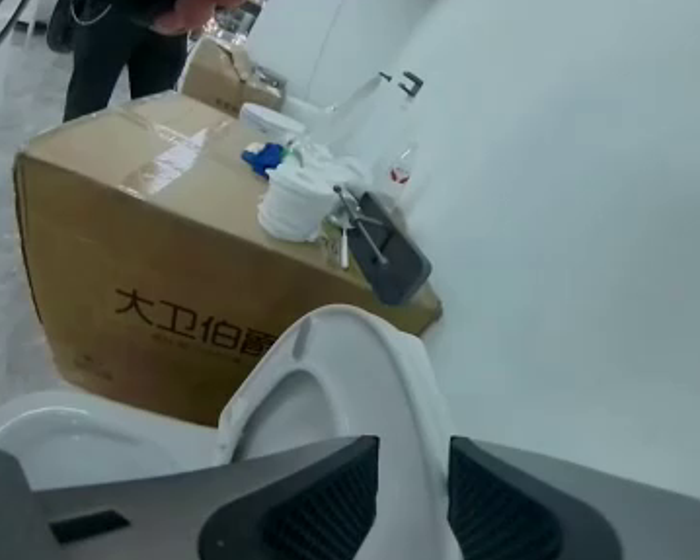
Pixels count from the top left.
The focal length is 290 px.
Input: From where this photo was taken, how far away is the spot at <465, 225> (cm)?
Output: 62.1 cm
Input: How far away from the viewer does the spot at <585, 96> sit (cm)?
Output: 39.7 cm
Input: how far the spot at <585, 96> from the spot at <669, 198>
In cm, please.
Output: 30.5 cm
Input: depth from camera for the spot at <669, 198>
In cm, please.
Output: 22.8 cm
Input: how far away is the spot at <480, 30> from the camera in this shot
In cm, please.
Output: 100.3 cm
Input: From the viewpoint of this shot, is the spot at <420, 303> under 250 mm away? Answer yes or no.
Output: No
